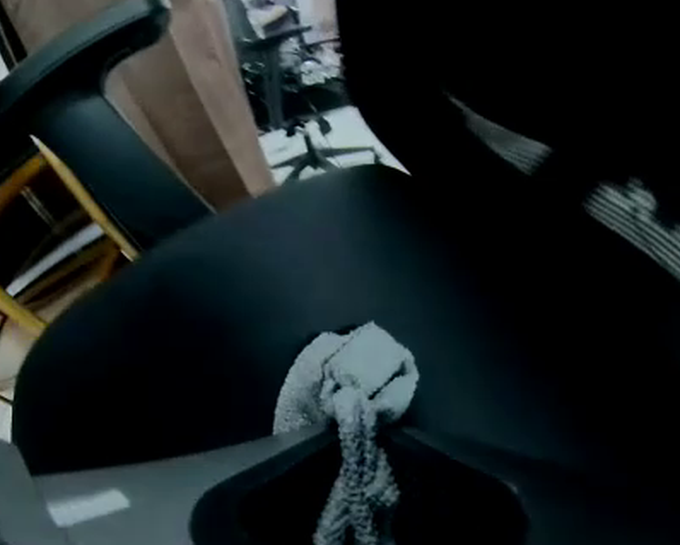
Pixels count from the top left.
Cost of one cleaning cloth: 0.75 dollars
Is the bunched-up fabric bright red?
No, it's grey.

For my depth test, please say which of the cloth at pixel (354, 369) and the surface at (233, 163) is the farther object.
The surface at (233, 163)

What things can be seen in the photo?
There is an office chair, a bunched-up cloth, a wooden panel, and another wheeled chair base in the background.

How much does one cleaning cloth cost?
One cleaning cloth costs 0.75 dollars.

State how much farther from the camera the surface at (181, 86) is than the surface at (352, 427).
258 millimetres

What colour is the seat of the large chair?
The seat is black.

